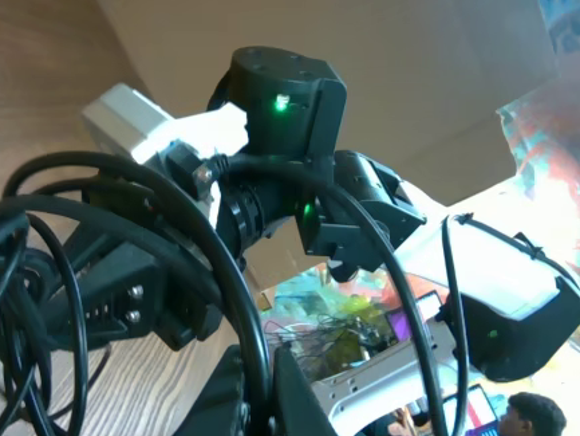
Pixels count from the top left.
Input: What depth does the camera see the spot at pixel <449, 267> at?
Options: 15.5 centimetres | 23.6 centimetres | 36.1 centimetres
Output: 36.1 centimetres
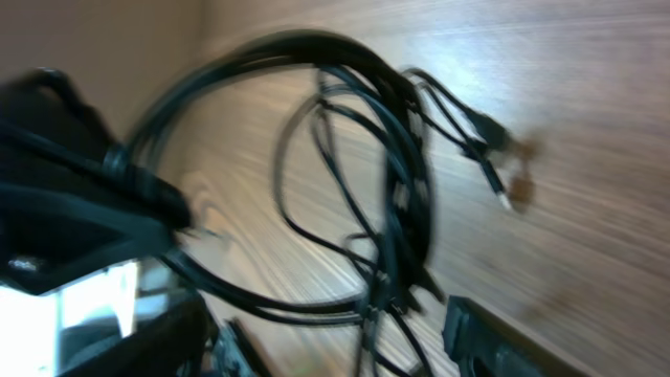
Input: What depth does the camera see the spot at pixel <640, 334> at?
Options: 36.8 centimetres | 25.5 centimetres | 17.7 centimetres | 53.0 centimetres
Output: 17.7 centimetres
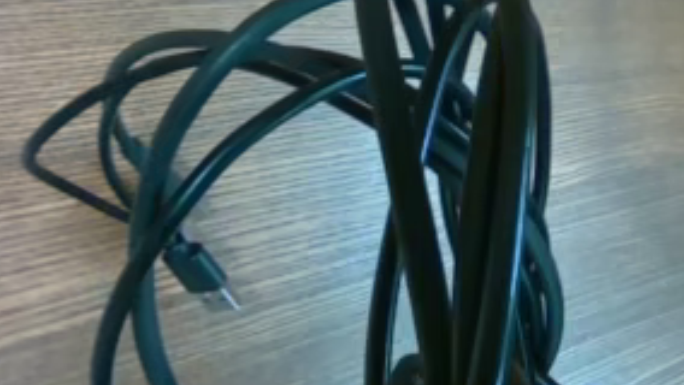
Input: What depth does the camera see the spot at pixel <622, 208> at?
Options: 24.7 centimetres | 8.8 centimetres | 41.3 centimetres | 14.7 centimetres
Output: 41.3 centimetres
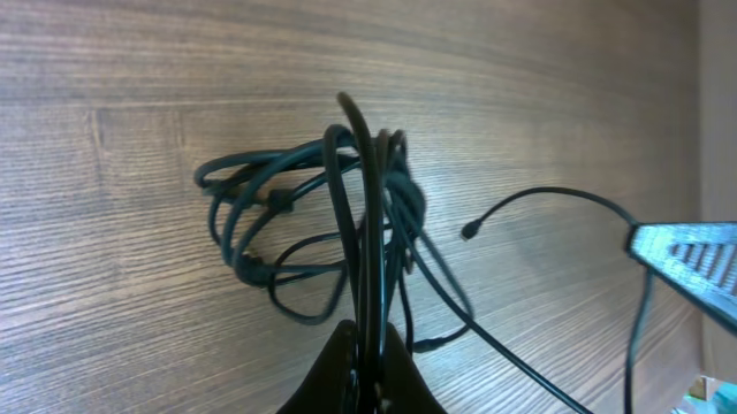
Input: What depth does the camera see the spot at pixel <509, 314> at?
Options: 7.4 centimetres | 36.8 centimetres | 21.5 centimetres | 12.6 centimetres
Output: 36.8 centimetres
